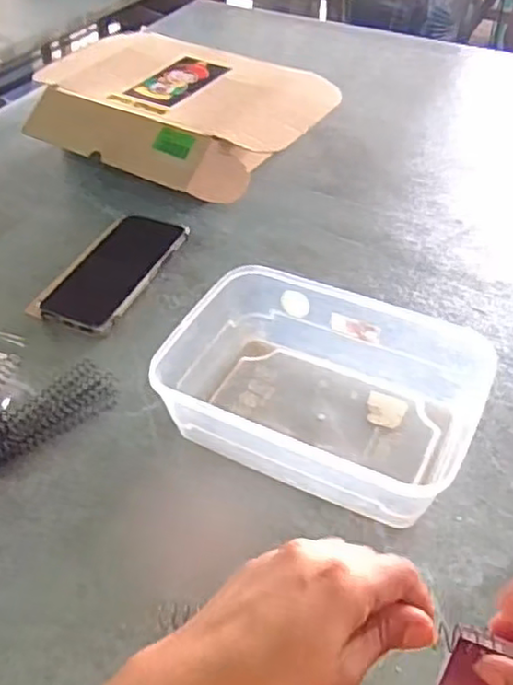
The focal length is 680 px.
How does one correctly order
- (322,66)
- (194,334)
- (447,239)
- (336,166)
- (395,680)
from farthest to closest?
(322,66), (336,166), (447,239), (194,334), (395,680)

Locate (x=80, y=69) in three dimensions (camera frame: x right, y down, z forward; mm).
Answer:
(-239, -372, 913)

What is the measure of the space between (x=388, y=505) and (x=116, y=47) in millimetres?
791

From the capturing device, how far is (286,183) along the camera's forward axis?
81.0cm

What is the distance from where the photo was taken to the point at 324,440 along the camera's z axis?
1.734 ft

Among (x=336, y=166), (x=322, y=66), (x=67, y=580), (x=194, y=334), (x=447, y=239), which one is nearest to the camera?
(x=67, y=580)

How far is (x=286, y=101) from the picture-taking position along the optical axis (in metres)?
0.821

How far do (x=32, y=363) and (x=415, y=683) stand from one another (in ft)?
1.321

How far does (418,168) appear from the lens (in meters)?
0.844

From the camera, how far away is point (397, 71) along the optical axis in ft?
3.412

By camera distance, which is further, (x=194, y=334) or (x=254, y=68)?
(x=254, y=68)

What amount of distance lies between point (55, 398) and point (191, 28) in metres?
0.870

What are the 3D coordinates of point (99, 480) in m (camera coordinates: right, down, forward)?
(-0.121, 0.106, 0.521)

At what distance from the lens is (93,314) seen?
649 millimetres

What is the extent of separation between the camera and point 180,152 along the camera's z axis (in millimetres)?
770

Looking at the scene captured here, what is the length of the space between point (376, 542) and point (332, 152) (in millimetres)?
544

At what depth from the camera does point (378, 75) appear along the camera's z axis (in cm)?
102.9

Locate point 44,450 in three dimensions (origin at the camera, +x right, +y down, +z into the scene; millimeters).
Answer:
(-170, 87, 544)

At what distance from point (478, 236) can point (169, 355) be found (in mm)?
394

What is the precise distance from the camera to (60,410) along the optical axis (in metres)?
0.570

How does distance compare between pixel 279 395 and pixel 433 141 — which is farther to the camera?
pixel 433 141

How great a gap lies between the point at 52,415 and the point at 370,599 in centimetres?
36.8

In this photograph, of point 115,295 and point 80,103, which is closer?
point 115,295
